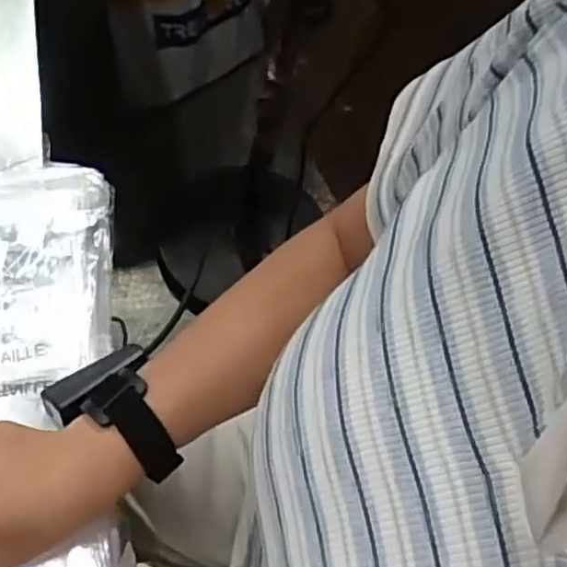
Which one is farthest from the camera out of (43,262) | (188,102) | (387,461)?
(188,102)

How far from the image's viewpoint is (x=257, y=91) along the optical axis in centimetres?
174.0

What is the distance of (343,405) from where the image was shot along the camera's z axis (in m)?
0.23

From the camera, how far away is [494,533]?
0.19 m

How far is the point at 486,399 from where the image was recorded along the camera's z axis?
0.21 meters

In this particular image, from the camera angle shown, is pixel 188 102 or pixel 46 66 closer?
pixel 46 66

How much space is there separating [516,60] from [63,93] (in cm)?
130.9

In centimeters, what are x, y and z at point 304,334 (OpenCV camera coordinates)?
(0.7, 1.9, 26.3)

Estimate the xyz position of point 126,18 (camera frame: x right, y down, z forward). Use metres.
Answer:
(-0.315, -0.522, 1.419)

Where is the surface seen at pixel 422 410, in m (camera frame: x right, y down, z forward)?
(0.040, 0.038, 0.217)

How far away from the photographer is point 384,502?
21.2cm

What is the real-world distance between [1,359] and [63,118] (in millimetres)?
1118

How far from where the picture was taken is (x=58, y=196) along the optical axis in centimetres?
50.5

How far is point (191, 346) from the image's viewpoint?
1.316ft

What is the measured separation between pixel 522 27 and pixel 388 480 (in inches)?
6.57

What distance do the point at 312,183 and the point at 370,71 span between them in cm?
25.2

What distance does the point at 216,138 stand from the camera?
1745 millimetres

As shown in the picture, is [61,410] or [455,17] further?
[455,17]

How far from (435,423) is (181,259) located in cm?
111.1

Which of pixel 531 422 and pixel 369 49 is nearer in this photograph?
pixel 531 422

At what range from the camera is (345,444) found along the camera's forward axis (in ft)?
0.74

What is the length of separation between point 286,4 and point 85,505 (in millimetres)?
1492

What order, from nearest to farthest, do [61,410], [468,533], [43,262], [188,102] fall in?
[468,533] → [61,410] → [43,262] → [188,102]
